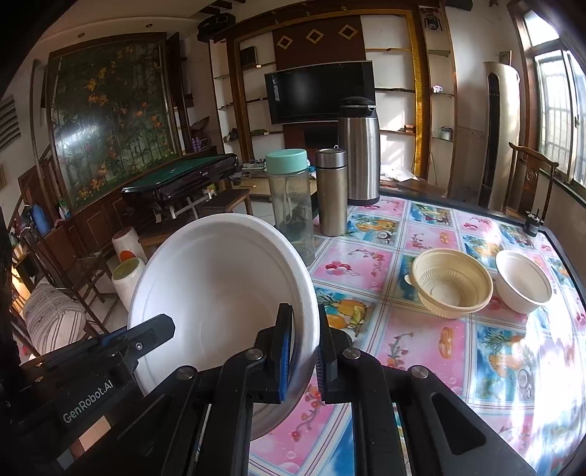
- Camera distance of pixel (209, 129)?
(A) 558.8 centimeters (B) 295.1 centimeters
- B
- Camera distance of pixel (338, 353)?
(A) 8.2 centimeters (B) 2.5 centimeters (C) 4.5 centimeters (D) 1.4 centimeters
- A
- Camera distance of pixel (182, 358)?
(A) 13.3 centimeters (B) 8.7 centimeters
- A
- Camera distance of pixel (235, 134)?
(A) 156.7 centimeters (B) 276.3 centimeters
- B
- Camera distance of pixel (242, 332)?
(A) 14.7 centimeters (B) 10.5 centimeters
- A
- Camera distance of pixel (464, 316)?
(A) 88.0 centimeters (B) 49.0 centimeters (C) 157.9 centimeters (D) 27.3 centimeters
- D
